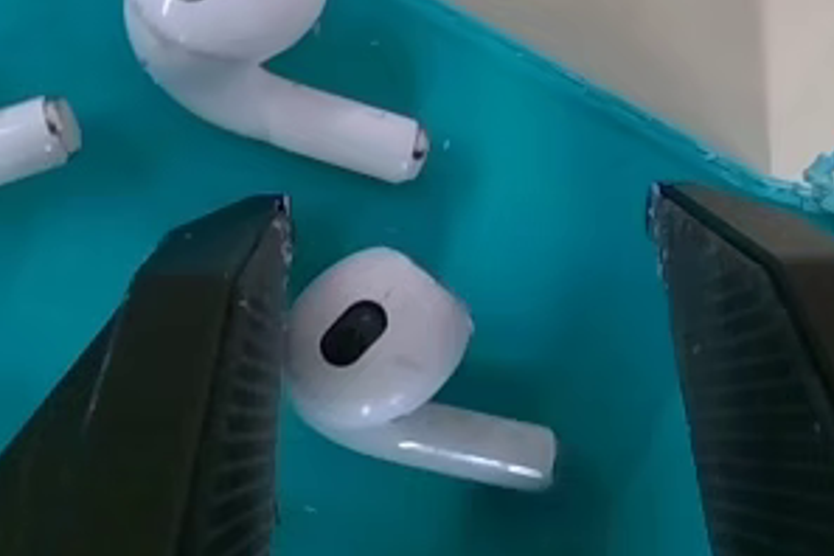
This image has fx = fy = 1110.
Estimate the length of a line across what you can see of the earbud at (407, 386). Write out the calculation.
Real size ≈ 2.9 cm
Endpoints: (308, 287), (508, 487)
Size in the image = sqrt((508 - 308)^2 + (487 - 287)^2) = 283 px
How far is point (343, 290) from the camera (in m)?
0.105
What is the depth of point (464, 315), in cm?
10.9
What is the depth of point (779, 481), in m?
0.070
